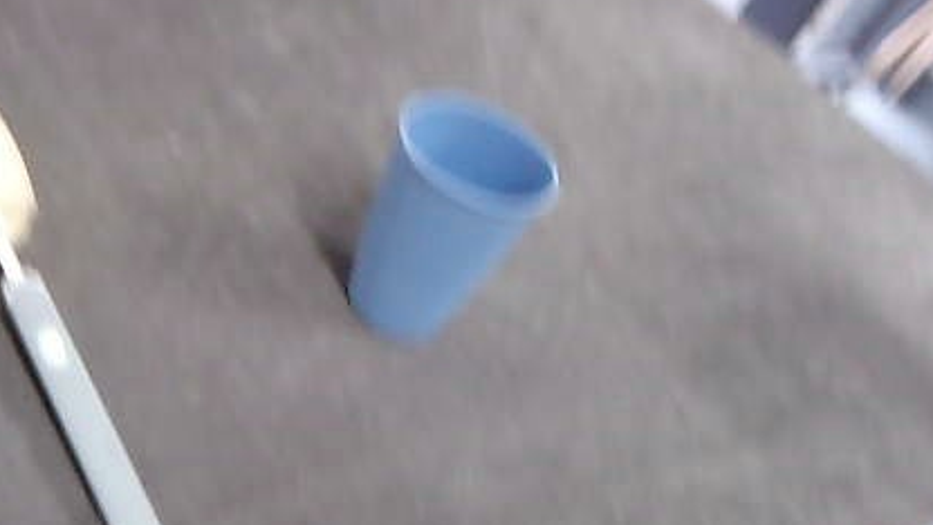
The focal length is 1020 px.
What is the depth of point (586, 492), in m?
0.51
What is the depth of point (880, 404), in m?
0.64
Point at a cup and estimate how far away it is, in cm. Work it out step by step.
Position in the image: (438, 238)
Edges: (417, 342), (493, 107)
Size in pixels = sqrt((493 - 417)^2 + (342 - 107)^2) = 247 px
Physical size: about 12.4 cm
Distance = focal length * physical size / size in pixels = 1020 * 12.4 / 247 = 51.2 cm
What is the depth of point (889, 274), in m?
0.76
